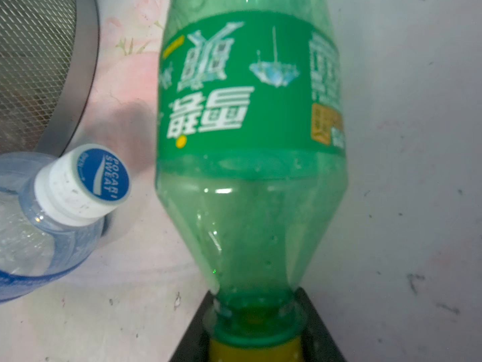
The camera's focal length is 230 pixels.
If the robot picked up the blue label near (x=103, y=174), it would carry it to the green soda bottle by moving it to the right in the frame.
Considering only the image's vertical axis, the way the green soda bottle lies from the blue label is up.
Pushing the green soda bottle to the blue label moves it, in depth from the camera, farther
